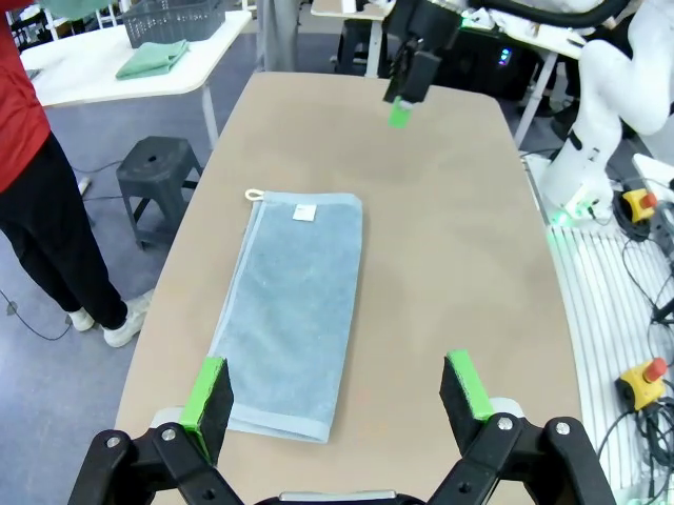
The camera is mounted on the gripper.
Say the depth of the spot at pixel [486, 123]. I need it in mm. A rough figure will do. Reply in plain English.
Close to 760 mm.
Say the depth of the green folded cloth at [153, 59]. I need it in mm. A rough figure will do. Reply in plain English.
Close to 835 mm.
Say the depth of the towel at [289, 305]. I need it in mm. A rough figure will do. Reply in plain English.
Close to 494 mm.
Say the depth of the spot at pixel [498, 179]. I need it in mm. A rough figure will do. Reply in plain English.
Close to 657 mm.
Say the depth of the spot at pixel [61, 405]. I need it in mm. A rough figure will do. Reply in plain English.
Close to 1170 mm.
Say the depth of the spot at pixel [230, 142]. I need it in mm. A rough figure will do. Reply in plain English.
Close to 687 mm.
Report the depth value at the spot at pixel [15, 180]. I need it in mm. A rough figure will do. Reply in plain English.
It's roughly 640 mm from the lens.
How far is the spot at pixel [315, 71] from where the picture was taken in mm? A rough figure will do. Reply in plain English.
Roughly 2499 mm from the viewpoint.
